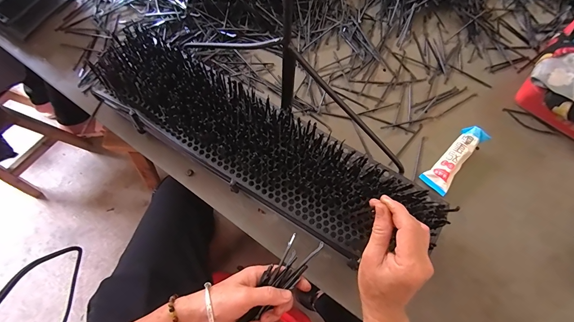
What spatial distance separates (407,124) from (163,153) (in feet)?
1.547

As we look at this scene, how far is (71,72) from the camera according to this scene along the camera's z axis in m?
0.606

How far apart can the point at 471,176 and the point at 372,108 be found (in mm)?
216

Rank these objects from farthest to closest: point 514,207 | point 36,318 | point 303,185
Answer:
point 36,318
point 514,207
point 303,185

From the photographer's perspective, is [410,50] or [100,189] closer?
[410,50]

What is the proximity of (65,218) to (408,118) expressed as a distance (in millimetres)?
1184

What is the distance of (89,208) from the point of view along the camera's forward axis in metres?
1.066

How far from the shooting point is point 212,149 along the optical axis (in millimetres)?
456

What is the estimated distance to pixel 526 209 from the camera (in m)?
0.508

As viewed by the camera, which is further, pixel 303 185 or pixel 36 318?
pixel 36 318

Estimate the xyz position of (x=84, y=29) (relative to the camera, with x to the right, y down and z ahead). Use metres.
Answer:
(-0.449, -0.292, 0.633)

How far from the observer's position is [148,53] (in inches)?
18.29

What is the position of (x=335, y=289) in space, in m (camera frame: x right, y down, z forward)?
(0.077, 0.207, 0.466)

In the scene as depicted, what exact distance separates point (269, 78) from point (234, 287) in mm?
405

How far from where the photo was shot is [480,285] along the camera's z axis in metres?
0.468

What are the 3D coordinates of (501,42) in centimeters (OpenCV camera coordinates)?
(46.7, -25.8, 63.1)

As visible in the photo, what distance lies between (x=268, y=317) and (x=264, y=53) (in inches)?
19.63

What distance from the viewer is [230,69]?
59.8 cm

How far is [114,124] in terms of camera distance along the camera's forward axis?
0.568 meters

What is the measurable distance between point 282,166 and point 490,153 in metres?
0.400

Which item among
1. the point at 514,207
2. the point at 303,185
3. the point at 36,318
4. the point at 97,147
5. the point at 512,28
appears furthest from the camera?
the point at 97,147

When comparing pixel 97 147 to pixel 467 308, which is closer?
pixel 467 308

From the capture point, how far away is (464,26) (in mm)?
634
